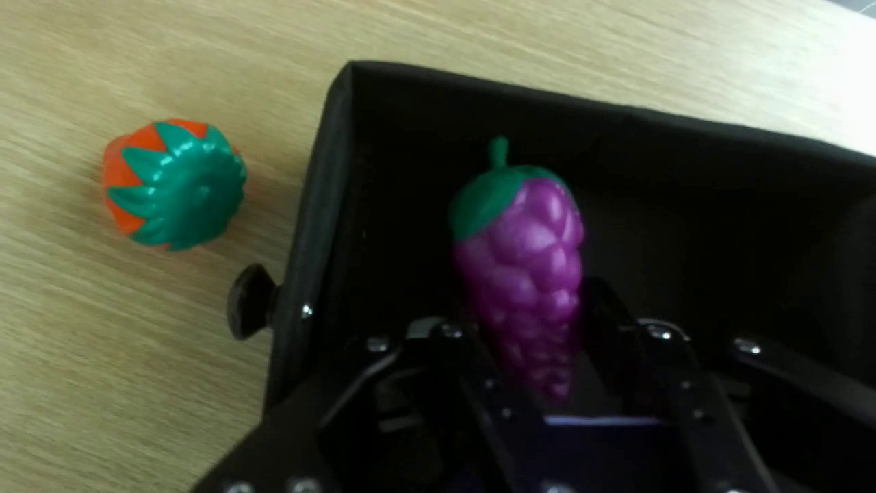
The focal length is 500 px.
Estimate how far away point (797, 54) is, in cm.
21.6
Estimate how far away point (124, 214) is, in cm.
15.3
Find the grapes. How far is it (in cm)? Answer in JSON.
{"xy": [524, 254], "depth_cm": 14.6}
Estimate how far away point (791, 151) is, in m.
0.139
